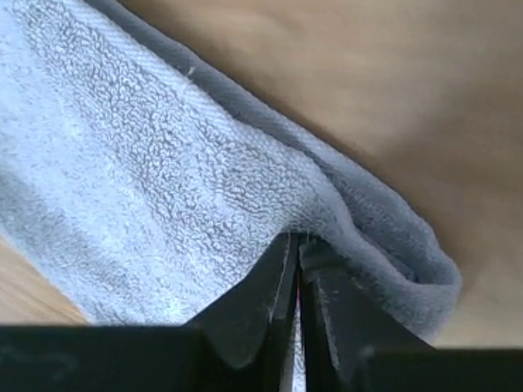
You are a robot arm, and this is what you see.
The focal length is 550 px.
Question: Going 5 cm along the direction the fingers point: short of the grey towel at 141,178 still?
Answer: No.

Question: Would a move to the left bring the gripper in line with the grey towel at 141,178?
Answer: Yes.

